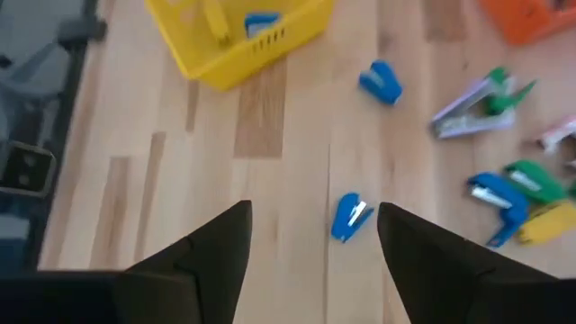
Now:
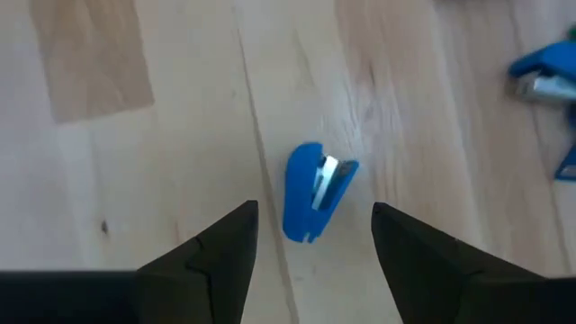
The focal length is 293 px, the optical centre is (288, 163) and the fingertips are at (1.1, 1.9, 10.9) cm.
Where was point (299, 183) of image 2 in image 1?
[343, 211]
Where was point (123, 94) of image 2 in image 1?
[268, 148]
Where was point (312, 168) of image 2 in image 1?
[351, 205]
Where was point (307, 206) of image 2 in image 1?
[345, 223]
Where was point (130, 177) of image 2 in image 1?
[261, 193]
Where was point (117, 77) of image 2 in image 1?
[267, 141]
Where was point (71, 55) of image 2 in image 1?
[250, 126]
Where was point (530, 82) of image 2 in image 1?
[473, 188]
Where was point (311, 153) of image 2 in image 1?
[352, 198]
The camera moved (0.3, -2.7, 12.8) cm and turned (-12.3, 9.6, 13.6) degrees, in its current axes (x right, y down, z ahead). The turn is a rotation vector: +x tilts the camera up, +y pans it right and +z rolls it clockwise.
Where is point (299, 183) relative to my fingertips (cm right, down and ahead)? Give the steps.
Match in image 1: (343, 211)
Lens distortion: small
With the camera's turn undone = (343, 211) rotated by (12.3, -9.6, -13.6) degrees = (295, 140)
Parallax in y = 140 - 183 = -43 px
Pixels from centre = 140 - 163 = -23 px
Depth = (focal length * move down - pixels from centre * move ahead) / parallax = (293 * (-2.7) - (-23) * 12.8) / (-43) = (-791.1 - (-294.4)) / (-43) = -496.7 / (-43) = 11.6 cm
Right of the camera = (x - centre x) * depth / focal length = (299 - 288) * 11.6 / 293 = 0.4 cm
Down from the camera = (y - centre y) * depth / focal length = (183 - 163) * 11.6 / 293 = 0.8 cm
From the fingertips = (right, down, depth) - fingertips = (0.4, 0.8, 11.6) - (1.1, 1.9, 10.9) = (-0.7, -1.1, 0.7) cm
Is that point where the fingertips would close? maybe
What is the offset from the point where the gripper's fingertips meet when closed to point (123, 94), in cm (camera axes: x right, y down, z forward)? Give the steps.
Match in image 1: (268, 148)
Lens distortion: small
With the camera's turn undone = (268, 148) rotated by (12.3, -9.6, -13.6) degrees = (205, 94)
Parallax in x = 205 - 123 = 82 px
Pixels from centre = 205 - 288 = -83 px
Depth = (focal length * move right - pixels from centre * move ahead) / parallax = (293 * 0.3 - (-83) * 12.8) / 82 = (87.9 - (-1062.4)) / 82 = 1150.3 / 82 = 14.0 cm
Right of the camera = (x - centre x) * depth / focal length = (123 - 288) * 14.0 / 293 = -7.9 cm
Down from the camera = (y - centre y) * depth / focal length = (94 - 163) * 14.0 / 293 = -3.3 cm
From the fingertips = (right, down, depth) - fingertips = (-7.9, -3.3, 14.0) - (1.1, 1.9, 10.9) = (-9.0, -5.2, 3.1) cm
Is that point where the fingertips would close? no
